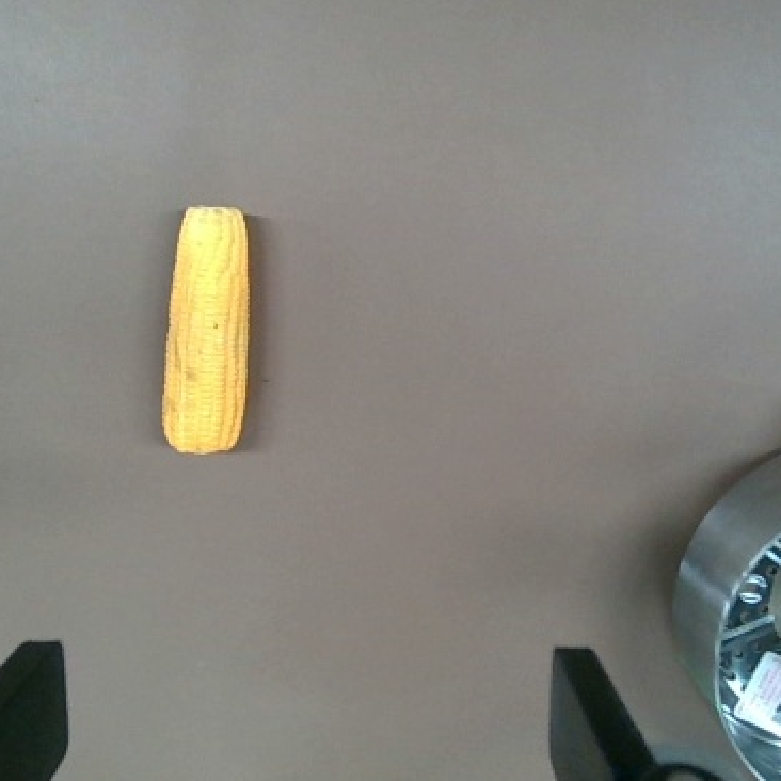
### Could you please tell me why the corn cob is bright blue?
It's actually yellow, not blue.

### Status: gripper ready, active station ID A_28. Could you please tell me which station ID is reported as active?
The active station ID is A_28.

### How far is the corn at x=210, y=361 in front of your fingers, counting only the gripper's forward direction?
about 34.3 centimetres

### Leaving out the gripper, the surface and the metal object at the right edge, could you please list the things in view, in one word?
Corn

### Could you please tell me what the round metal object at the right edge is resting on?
It is resting on a plain grey-brown surface.

